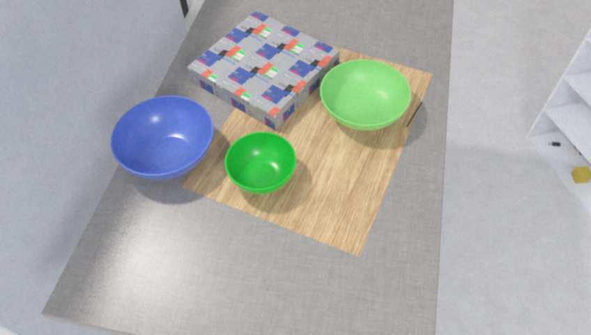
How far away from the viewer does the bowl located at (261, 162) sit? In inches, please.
37.8
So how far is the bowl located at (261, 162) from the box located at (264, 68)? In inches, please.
8.9
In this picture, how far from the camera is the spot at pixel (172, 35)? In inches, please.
57.8
